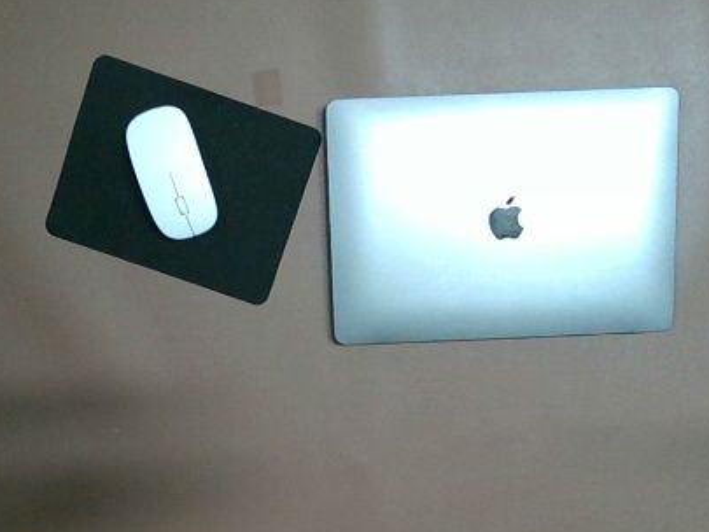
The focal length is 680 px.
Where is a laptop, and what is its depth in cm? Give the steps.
Pixel: (513, 212)
Edges: (329, 222), (675, 209)
Size in pixels = √((675 - 329)² + (222 - 209)²) = 346 px
True size ≈ 30.2 cm
Distance = focal length × true size / size in pixels = 680 × 30.2 / 346 = 59.4 cm
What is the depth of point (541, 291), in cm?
59.8
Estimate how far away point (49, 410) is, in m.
0.620
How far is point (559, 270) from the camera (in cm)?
59.5
